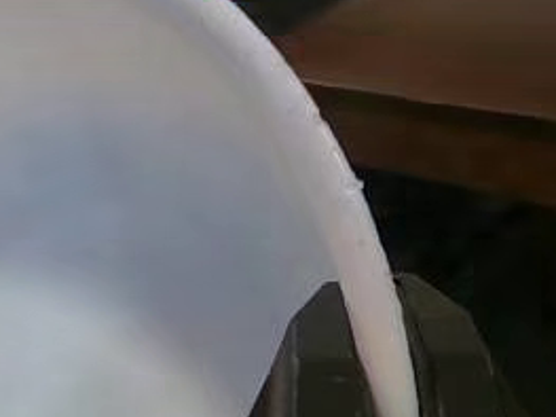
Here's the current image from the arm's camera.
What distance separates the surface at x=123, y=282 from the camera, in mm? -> Depth: 136 mm.
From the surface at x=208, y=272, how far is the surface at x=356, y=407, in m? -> Approximately 0.052 m.
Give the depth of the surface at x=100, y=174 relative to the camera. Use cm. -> I'd say 13.1 cm.
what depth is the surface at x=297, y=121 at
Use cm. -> Around 8.3 cm.
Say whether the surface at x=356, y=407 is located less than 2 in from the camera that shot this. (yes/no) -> No
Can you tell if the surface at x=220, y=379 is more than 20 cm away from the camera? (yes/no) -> No
